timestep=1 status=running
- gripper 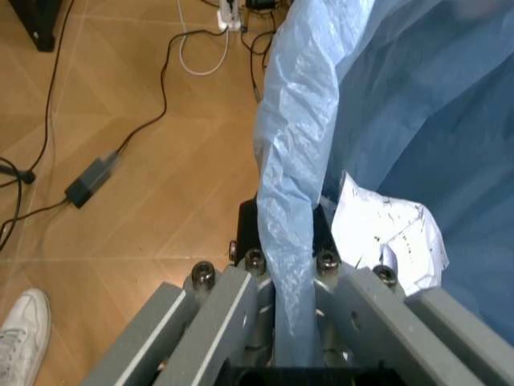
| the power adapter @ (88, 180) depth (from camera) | 82cm |
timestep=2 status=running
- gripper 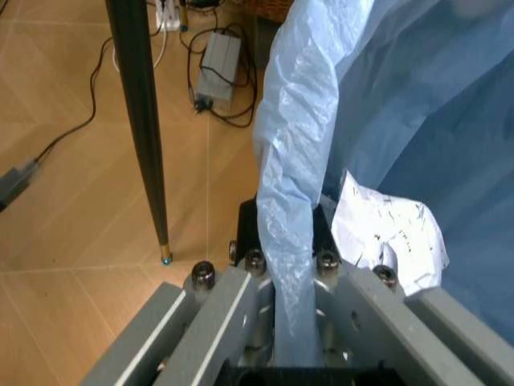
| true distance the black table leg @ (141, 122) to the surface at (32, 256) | 64cm |
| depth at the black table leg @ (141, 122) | 42cm |
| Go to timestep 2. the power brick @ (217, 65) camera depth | 102cm |
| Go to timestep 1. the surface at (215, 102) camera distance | 102cm |
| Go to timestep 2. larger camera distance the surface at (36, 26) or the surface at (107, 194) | the surface at (36, 26) |
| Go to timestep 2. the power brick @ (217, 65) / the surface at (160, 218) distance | 58cm |
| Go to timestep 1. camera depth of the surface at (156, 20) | 113cm |
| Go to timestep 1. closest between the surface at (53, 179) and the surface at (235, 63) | the surface at (53, 179) |
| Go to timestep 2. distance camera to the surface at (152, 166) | 49cm |
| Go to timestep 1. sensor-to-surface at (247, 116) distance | 101cm |
